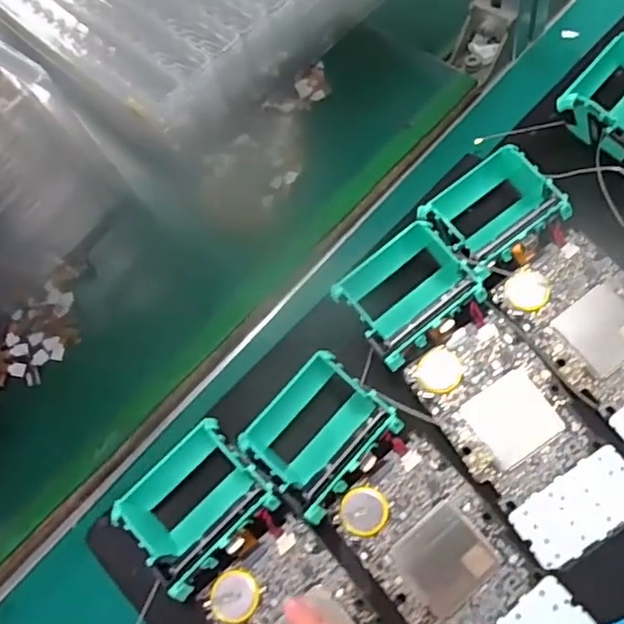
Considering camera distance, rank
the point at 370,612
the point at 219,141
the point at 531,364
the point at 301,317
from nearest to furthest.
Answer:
1. the point at 370,612
2. the point at 531,364
3. the point at 301,317
4. the point at 219,141

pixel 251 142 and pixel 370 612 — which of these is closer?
pixel 370 612

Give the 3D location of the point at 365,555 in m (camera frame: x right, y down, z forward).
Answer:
(0.028, 0.125, 0.304)

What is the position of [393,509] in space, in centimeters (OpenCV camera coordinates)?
(4.3, 10.3, 30.8)

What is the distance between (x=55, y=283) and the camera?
0.426 metres

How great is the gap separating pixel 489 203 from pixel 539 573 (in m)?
0.226

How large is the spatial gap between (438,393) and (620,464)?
10.0 centimetres

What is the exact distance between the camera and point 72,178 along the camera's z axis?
0.410 meters

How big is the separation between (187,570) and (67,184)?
25.9 centimetres

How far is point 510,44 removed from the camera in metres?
0.439

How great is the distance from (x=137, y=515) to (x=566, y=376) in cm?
25.0

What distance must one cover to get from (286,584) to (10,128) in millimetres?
306

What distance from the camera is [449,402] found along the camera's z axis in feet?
1.080

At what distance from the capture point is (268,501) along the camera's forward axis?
304mm

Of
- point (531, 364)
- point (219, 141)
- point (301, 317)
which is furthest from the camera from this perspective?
point (219, 141)

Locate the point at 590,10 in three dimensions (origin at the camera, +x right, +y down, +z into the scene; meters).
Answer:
(0.220, -0.236, 0.463)

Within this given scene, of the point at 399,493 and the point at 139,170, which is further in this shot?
the point at 139,170

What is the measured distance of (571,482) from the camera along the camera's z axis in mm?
304

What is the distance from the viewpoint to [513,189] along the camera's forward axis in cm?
39.1

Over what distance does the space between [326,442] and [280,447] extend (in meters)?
0.027

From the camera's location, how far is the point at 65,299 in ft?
1.387

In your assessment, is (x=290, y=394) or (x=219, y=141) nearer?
(x=290, y=394)

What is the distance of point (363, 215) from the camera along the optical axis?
1.371ft
